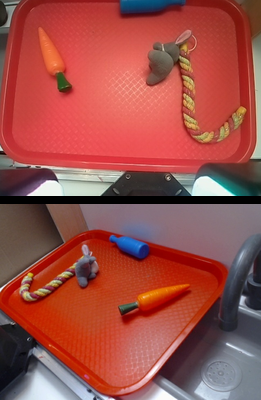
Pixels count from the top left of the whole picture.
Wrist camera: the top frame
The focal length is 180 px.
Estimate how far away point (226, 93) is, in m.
0.295
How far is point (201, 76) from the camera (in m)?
0.299
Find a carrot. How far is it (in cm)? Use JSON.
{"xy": [51, 58], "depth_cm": 29.6}
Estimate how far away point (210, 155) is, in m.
0.287
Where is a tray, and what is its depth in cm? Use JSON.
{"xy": [118, 140], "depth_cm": 29.6}
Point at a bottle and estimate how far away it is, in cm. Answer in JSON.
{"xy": [150, 2], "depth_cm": 29.4}
